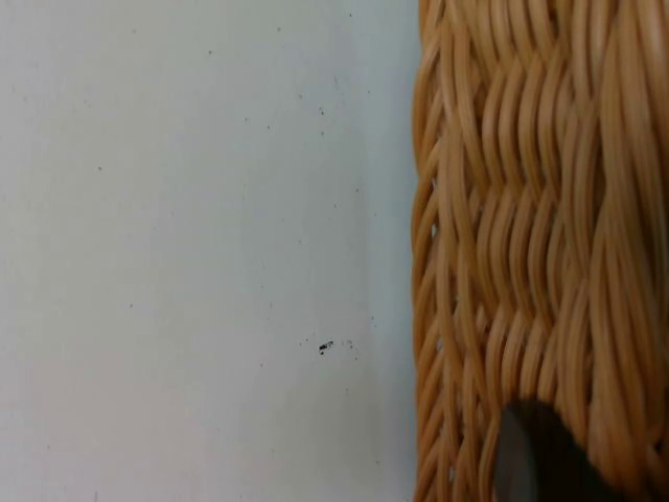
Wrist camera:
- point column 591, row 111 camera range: 10.6 centimeters
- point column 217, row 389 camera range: 22.3 centimeters
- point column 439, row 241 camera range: 14.7 centimeters
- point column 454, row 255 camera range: 14.3 centimeters
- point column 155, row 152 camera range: 20.3 centimeters
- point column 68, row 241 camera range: 18.8 centimeters
